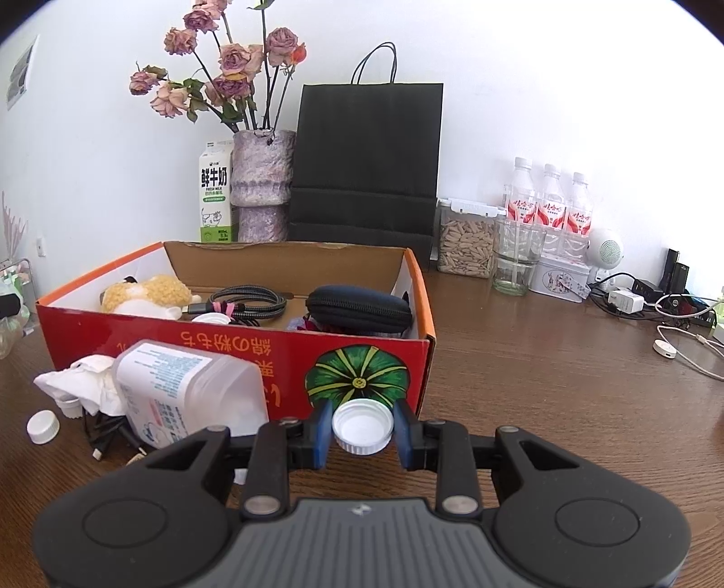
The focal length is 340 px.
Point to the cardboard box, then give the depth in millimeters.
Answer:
(362, 357), 184 millimeters

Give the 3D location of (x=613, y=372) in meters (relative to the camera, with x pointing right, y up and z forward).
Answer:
(0.274, -0.050, 0.290)

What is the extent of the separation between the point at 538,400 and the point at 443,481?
0.23 metres

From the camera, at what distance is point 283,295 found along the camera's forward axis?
41.0 centimetres

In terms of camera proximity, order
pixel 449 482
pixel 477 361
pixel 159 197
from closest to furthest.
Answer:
pixel 449 482 → pixel 477 361 → pixel 159 197

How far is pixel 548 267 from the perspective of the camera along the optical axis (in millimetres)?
494

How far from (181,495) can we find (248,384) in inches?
4.17

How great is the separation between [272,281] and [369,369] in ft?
0.87

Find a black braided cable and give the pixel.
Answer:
(249, 301)

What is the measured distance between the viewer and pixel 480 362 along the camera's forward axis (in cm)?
30.2

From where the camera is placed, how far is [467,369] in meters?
0.29

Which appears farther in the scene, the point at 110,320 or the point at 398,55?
the point at 398,55

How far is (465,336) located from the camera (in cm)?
35.3

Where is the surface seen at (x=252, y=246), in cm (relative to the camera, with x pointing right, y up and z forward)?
(-13.6, 10.0, 39.2)

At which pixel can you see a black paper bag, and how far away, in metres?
(366, 167), 0.524 metres

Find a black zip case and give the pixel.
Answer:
(359, 307)

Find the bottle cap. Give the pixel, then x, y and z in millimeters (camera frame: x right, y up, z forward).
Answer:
[362, 425], at (0, -38, 126)

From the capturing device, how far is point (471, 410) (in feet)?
0.78

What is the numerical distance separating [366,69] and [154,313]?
0.60 meters

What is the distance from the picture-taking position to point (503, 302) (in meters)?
0.46

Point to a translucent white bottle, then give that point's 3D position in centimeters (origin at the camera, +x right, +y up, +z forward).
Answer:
(190,393), at (-7.9, -3.1, 13.8)

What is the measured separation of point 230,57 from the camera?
381 millimetres

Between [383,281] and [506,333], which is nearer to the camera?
[506,333]
